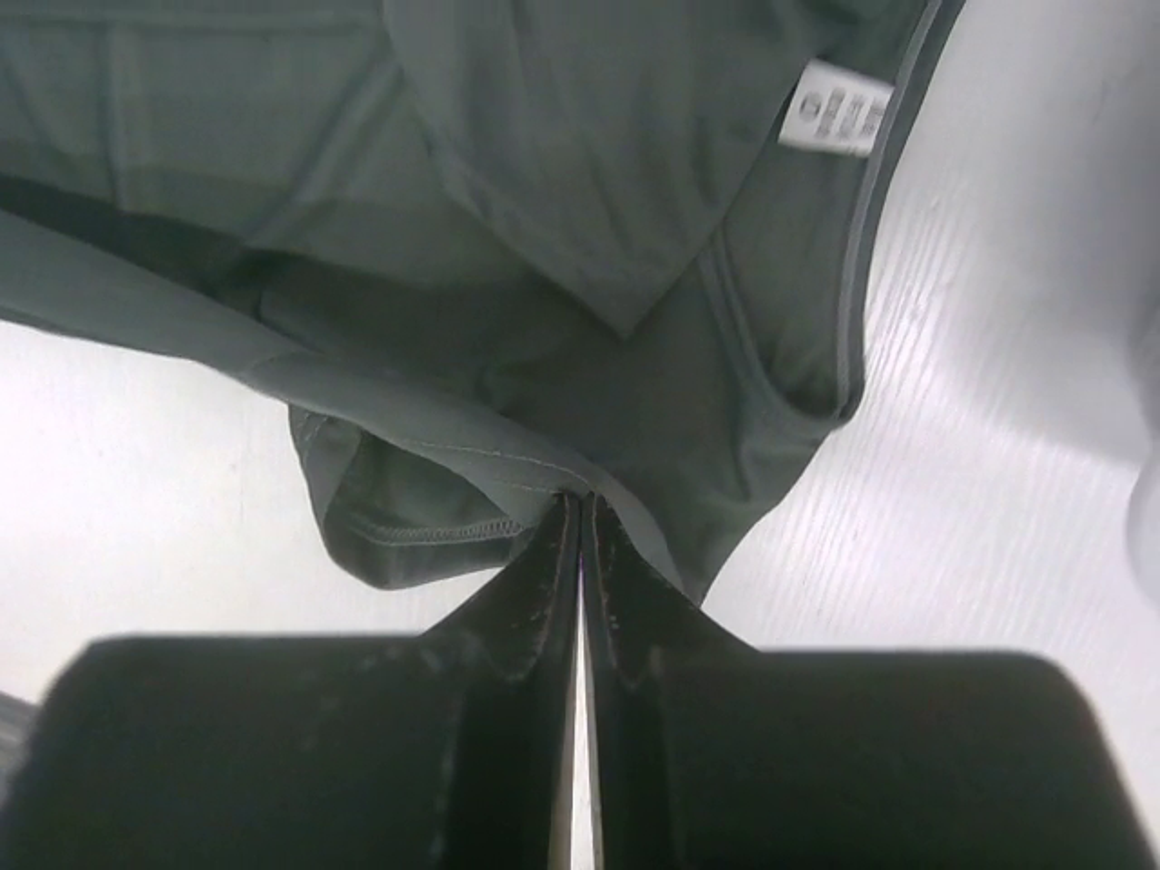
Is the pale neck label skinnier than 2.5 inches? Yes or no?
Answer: yes
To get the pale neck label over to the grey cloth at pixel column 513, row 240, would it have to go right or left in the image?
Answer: left
